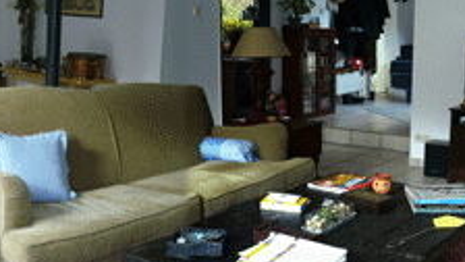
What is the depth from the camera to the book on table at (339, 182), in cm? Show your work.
Edges: (309, 188), (371, 178)
Physical size across the view ≈ 33.2 cm
Size in the image = √((371 - 309)² + (188 - 178)²) = 63 px
Focal length ≈ 870 px
Depth = focal length · physical size / size in the image = 870 · 33.2 / 63 = 458.5 cm
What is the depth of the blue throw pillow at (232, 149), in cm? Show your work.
Edges: (198, 148), (257, 151)
Physical size across the view ≈ 35.1 cm
Size in the image = √((257 - 198)² + (151 - 148)²) = 59 px
Depth = focal length · physical size / size in the image = 870 · 35.1 / 59 = 517.6 cm
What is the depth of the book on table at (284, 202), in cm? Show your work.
Edges: (260, 201), (308, 205)
Physical size across the view ≈ 23.0 cm
Size in the image = √((308 - 260)² + (205 - 201)²) = 48 px
Depth = focal length · physical size / size in the image = 870 · 23.0 / 48 = 416.9 cm
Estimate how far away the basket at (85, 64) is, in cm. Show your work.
Edges: (64, 64), (105, 66)
Physical size across the view ≈ 37.1 cm
Size in the image = √((105 - 64)² + (66 - 64)²) = 41 px
Depth = focal length · physical size / size in the image = 870 · 37.1 / 41 = 787.2 cm
